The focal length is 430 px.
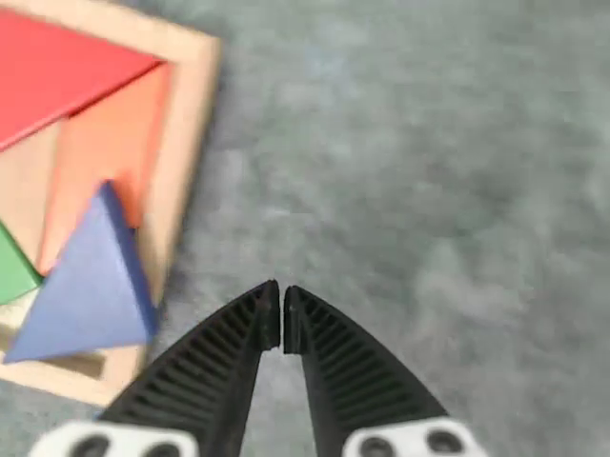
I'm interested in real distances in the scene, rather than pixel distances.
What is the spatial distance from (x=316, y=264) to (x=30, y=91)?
3.89 inches

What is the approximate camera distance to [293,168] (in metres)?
0.137

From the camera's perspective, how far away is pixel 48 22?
0.120 m

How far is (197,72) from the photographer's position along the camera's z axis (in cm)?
12.3

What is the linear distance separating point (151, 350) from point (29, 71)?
3.73 inches

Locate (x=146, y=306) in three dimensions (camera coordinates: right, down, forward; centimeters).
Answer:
(-4.7, 2.5, 13.1)

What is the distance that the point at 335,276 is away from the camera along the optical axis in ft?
0.473

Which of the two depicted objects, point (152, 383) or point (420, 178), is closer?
point (152, 383)

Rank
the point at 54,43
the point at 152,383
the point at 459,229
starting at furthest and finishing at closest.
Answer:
the point at 459,229 → the point at 54,43 → the point at 152,383

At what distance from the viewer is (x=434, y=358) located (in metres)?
0.150

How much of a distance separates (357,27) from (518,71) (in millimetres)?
50

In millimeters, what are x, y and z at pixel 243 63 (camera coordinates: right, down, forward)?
(-17, -48, 130)

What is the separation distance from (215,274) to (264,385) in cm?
4.3

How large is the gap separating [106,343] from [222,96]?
8.3 cm

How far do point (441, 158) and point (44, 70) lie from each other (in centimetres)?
12.0

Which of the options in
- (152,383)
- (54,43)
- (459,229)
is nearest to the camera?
(152,383)

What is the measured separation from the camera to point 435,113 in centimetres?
13.4

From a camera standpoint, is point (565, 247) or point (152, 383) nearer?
point (152, 383)

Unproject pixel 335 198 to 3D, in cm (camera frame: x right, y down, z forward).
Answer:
(1.2, -0.8, 13.9)

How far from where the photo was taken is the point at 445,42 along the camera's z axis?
0.129 m

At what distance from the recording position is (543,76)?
13.1 centimetres

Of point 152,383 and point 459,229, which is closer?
point 152,383

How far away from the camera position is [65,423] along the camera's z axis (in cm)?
15.5
